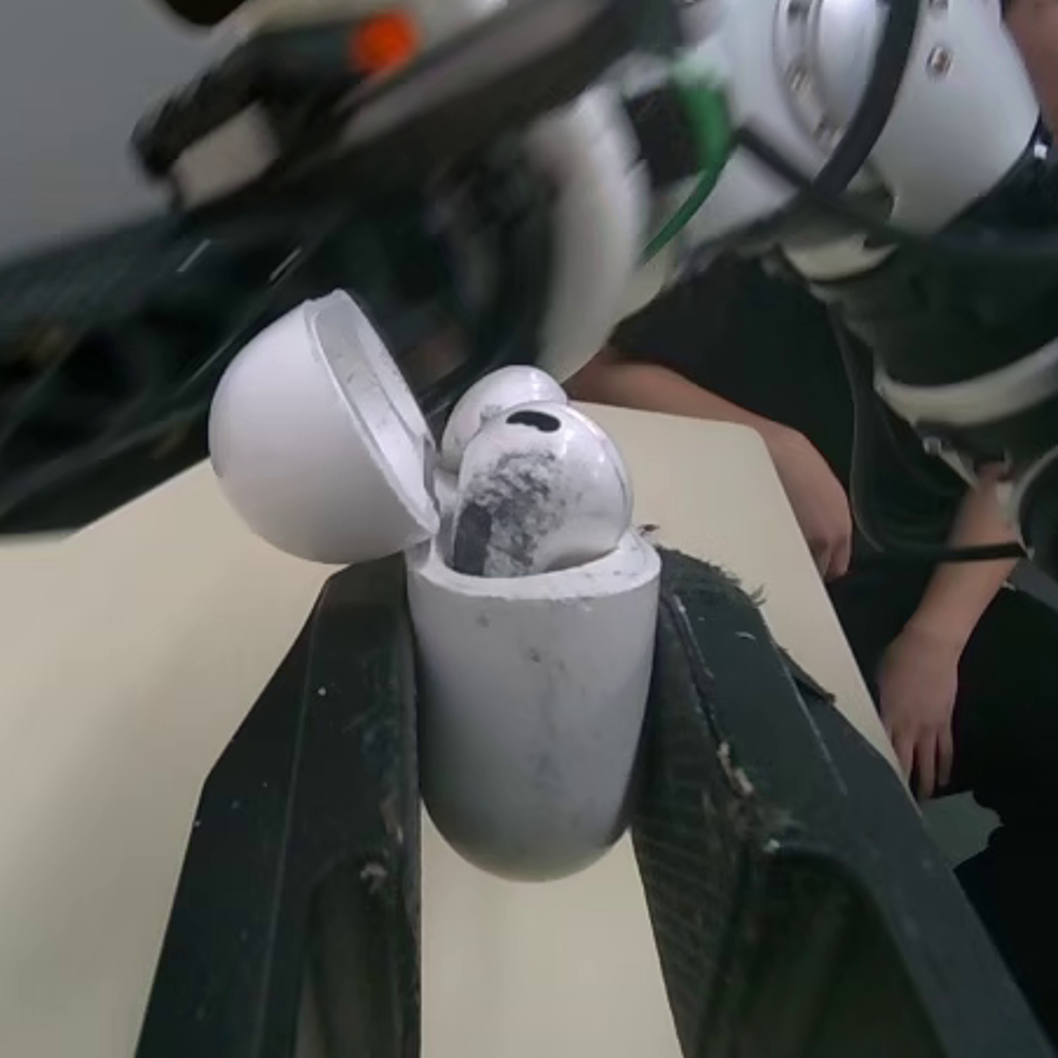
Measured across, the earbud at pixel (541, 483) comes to 1.4 cm.
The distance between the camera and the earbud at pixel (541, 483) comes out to 7.2 cm.
